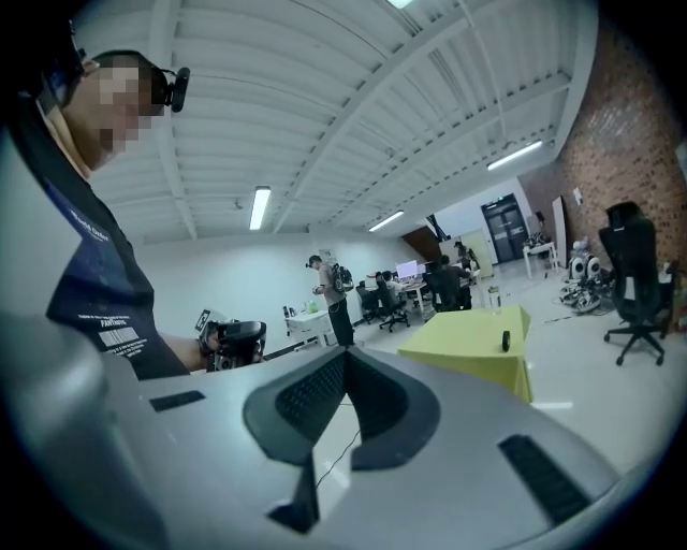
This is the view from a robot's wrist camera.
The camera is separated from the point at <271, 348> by 3.04 m.
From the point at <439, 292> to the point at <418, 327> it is 0.95 m.
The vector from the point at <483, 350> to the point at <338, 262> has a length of 3.92 m.
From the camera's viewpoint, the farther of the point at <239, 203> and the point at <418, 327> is the point at <418, 327>.
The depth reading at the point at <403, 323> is 3.28 m.
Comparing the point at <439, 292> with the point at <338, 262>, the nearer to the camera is the point at <439, 292>.
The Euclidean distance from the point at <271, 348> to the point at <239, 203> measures 2.87 m.
